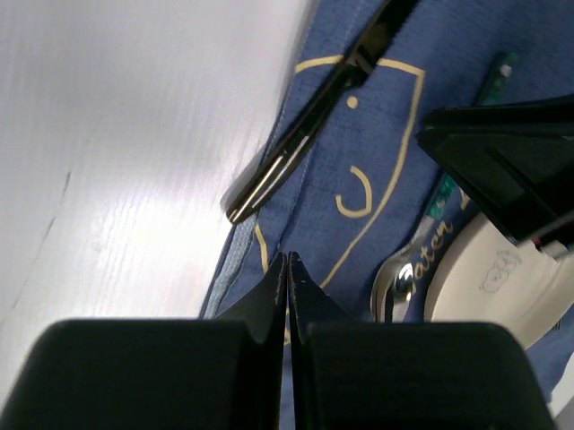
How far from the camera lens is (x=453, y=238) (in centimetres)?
27.4

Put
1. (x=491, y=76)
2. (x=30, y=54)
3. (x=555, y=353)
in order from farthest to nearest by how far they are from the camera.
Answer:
1. (x=555, y=353)
2. (x=491, y=76)
3. (x=30, y=54)

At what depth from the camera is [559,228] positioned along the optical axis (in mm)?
181

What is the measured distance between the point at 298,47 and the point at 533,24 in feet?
0.516

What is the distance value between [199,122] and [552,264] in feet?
1.179

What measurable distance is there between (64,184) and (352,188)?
15.4 centimetres

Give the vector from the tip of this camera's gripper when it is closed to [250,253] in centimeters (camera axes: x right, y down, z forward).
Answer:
(-2.2, 0.4, 6.3)

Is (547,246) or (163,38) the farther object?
(547,246)

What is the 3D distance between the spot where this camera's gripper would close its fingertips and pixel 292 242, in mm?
66

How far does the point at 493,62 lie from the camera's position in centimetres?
21.9

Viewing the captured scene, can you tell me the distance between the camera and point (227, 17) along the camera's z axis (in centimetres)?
15.8

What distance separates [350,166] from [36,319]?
0.194 meters

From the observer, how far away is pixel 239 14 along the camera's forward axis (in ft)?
0.524

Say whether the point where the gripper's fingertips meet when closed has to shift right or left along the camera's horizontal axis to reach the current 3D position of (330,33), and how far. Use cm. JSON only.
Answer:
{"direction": "right", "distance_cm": 2.2}

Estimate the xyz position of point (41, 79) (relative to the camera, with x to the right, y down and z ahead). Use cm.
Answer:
(-10.3, -5.7, 14.3)

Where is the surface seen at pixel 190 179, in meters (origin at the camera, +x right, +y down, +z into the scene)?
(-0.053, -0.020, 0.185)

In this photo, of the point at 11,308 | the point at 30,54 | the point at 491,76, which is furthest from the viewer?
the point at 491,76

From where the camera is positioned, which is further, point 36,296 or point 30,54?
point 36,296

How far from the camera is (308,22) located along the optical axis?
17.2cm

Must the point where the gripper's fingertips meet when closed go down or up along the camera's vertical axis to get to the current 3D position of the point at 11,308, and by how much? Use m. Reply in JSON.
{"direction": "down", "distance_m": 0.029}

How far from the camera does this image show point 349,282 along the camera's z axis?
0.254 m

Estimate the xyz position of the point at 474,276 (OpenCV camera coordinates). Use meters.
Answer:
(0.163, 0.052, 0.307)

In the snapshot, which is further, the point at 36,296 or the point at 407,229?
the point at 407,229

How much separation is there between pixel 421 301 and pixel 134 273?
225mm

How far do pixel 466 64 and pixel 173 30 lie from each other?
0.560 ft

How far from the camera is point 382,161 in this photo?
0.219 meters

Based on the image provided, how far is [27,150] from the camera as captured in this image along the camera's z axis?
0.152 m
